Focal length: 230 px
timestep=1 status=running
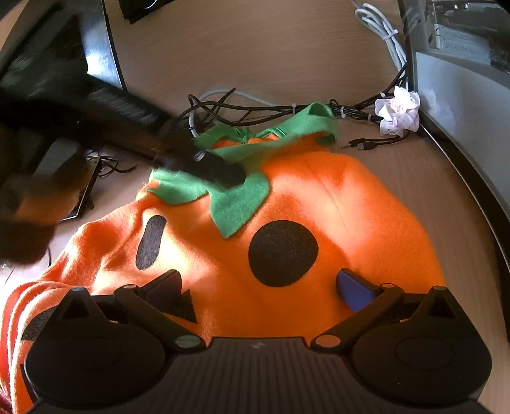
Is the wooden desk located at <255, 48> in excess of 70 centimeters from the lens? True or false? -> false
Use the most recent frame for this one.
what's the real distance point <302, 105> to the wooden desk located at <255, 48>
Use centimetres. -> The segment joining point <302, 105> and the wooden desk located at <255, 48> has a length of 13.0 centimeters.
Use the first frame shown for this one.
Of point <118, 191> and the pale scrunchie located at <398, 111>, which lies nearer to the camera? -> Of the pale scrunchie located at <398, 111> and point <118, 191>, the one nearer the lens is the pale scrunchie located at <398, 111>.
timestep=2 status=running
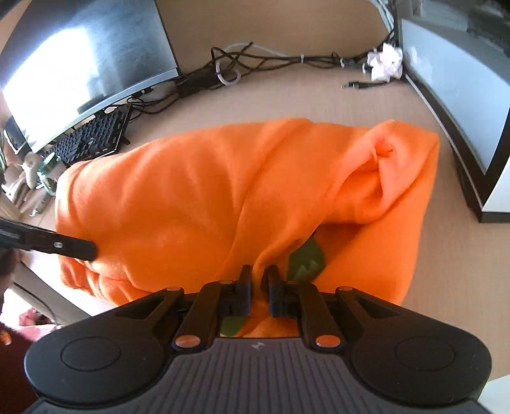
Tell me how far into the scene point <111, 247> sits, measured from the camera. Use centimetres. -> Point <111, 247> lies at roughly 15.4 centimeters from the camera.
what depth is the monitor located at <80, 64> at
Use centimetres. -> In camera coordinates, the monitor located at <80, 64> has a depth of 31.9 centimeters.
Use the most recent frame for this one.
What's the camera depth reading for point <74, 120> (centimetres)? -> Looking through the camera, point <74, 120> is about 43.3 centimeters away.
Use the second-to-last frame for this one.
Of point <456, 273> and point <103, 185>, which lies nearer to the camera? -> Between point <456, 273> and point <103, 185>, the one more in the foreground is point <456, 273>.
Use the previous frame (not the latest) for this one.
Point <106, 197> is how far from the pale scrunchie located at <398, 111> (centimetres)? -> Measured point to point, the pale scrunchie located at <398, 111> and point <106, 197> are 48.6 centimeters apart.
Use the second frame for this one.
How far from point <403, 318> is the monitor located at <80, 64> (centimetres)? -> Going straight from the monitor located at <80, 64> to point <403, 318> covers 60.8 centimeters.
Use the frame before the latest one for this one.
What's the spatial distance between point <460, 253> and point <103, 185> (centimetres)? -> Between point <460, 253> and point <103, 185>, the distance is 55.8 centimeters.
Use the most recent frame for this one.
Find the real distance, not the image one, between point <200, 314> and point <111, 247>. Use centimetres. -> Between point <200, 314> and point <111, 247>, the distance is 12.7 centimeters.
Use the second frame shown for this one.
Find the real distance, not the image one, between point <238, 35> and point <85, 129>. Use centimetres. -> The segment joining point <238, 35> and point <85, 129> has a length of 42.1 centimeters.
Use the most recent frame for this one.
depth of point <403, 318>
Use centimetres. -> Point <403, 318> lies at roughly 5.9 centimeters from the camera.
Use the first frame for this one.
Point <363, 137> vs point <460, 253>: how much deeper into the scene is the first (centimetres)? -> From the camera, point <363, 137> is more distant than point <460, 253> by 15.3 centimeters.
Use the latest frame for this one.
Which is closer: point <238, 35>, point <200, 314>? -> When point <238, 35> and point <200, 314> are compared by distance to the camera, the closer is point <200, 314>.
